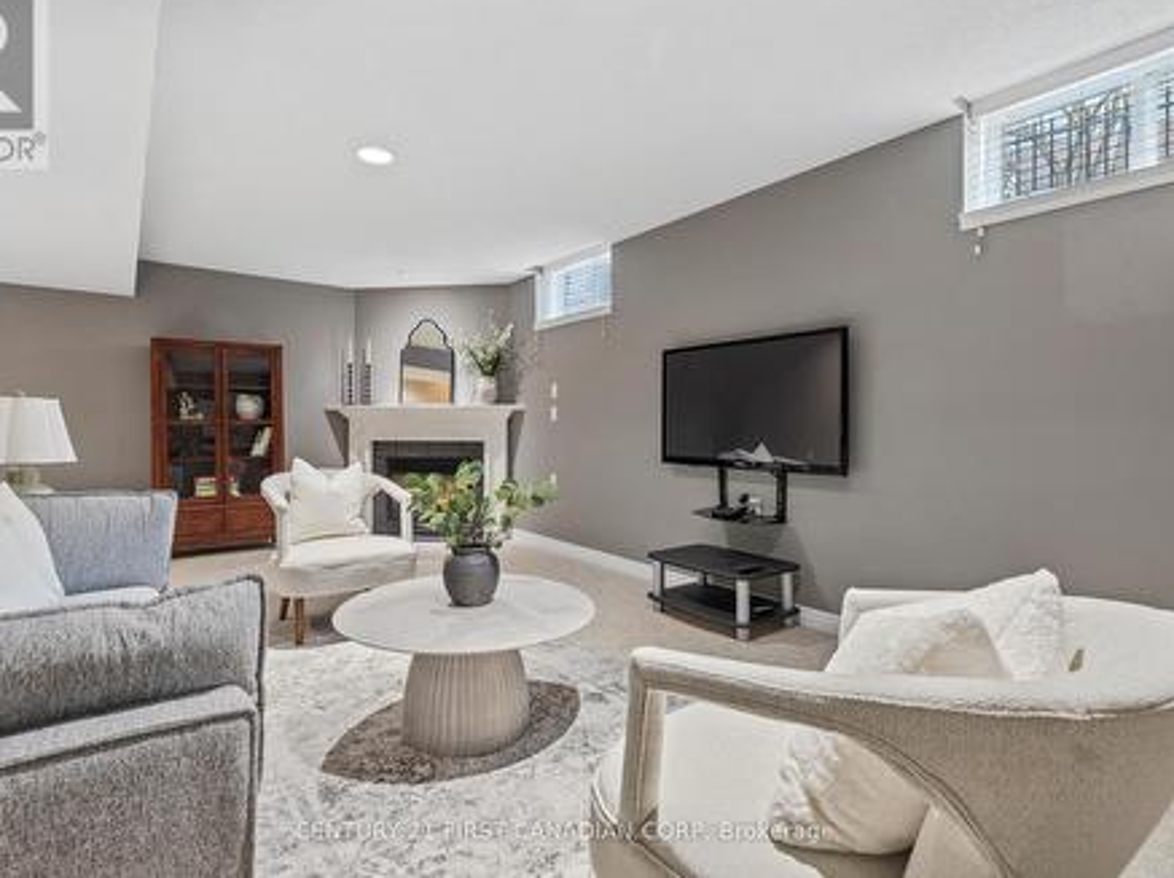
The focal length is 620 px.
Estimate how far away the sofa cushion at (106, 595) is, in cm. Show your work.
Edges: (65, 597), (160, 593)
Physical span ≈ 35.6 cm
Span in the image = √((160 − 65)² + (597 − 593)²) = 95 px
Distance from the camera = focal length × physical span ÷ span in the image = 620 × 35.6 ÷ 95 = 232.3 cm
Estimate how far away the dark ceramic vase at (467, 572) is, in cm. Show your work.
Edges: (471, 545), (471, 607)
Physical span ≈ 22.8 cm
Span in the image = 607 − 545 = 62 px
Distance from the camera = focal length × physical span ÷ span in the image = 620 × 22.8 ÷ 62 = 228.0 cm
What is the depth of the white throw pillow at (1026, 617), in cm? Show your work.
Edges: (1011, 577), (1038, 678)
Physical span ≈ 15.4 cm
Span in the image = √((1038 − 1011)² + (678 − 577)²) = 105 px
Distance from the camera = focal length × physical span ÷ span in the image = 620 × 15.4 ÷ 105 = 90.9 cm
